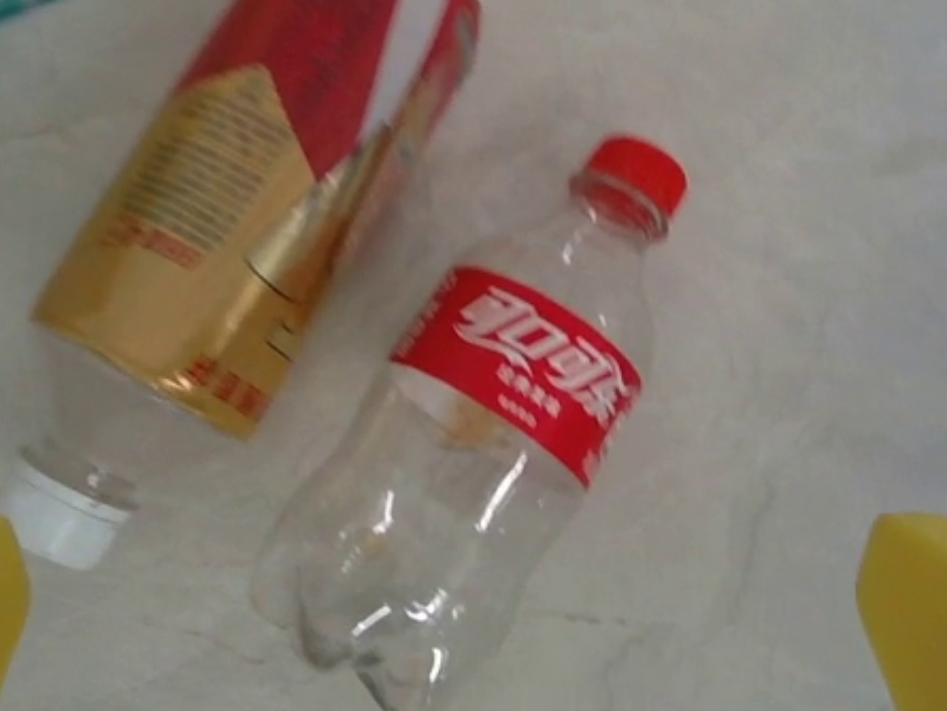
### Dragging a cursor across the photo from the left edge to the right edge, which would it pass first, the white-capped bottle at column 258, row 273 or the red-capped bottle at column 479, row 465?
A. the white-capped bottle
B. the red-capped bottle
A

### Poking the white-capped bottle at column 258, row 273 so it drifts away from the red-capped bottle at column 479, row 465: left or right side, as the camera sees it?
A. right
B. left
A

